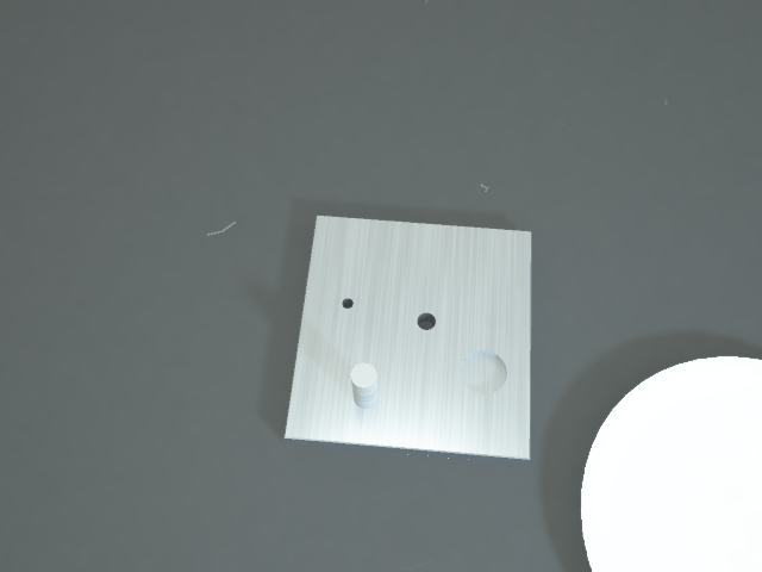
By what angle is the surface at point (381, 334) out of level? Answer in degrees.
0
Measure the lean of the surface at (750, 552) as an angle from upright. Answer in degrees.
90
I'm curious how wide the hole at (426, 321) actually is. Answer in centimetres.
0.8
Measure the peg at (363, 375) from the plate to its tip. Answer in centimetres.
2.5
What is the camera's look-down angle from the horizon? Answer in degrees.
64
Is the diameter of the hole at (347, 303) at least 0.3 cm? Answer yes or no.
yes
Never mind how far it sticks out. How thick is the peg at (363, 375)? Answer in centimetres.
0.9
